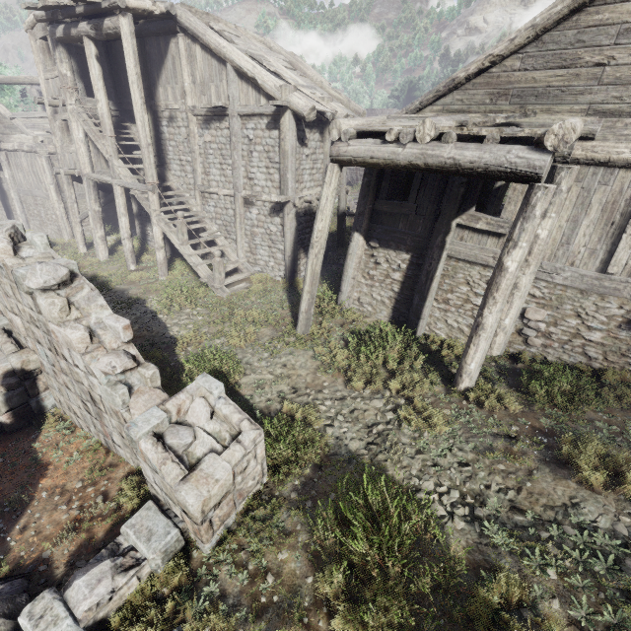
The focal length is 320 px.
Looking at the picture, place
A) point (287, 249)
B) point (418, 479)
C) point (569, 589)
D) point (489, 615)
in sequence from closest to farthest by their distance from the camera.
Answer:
point (489, 615)
point (569, 589)
point (418, 479)
point (287, 249)

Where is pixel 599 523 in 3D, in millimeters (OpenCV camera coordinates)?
(3779, 2757, 4191)

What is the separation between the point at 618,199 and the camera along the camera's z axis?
6383mm

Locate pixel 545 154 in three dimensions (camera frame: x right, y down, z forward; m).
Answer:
(3.84, -2.69, 5.26)

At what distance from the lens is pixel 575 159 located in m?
6.61

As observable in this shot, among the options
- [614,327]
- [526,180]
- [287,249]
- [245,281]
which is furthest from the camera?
[245,281]

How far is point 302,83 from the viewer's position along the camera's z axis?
12586 millimetres

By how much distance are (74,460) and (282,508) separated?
439 centimetres

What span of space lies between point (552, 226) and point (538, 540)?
6.14 meters

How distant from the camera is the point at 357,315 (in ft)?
34.9

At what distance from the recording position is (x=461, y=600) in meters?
3.58

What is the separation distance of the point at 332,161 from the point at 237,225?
672cm

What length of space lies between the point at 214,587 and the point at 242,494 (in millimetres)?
1098

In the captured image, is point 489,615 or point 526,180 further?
point 526,180

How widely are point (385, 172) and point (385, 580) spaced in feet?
30.0

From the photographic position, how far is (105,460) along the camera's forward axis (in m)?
6.17

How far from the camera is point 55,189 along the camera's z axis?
59.0 feet

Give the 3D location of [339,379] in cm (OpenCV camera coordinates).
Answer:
(61, 161, 800)

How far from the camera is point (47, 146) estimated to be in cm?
1745

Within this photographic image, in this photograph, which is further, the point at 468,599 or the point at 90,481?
the point at 90,481

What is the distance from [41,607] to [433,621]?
14.2 feet

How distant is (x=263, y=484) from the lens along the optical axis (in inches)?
210
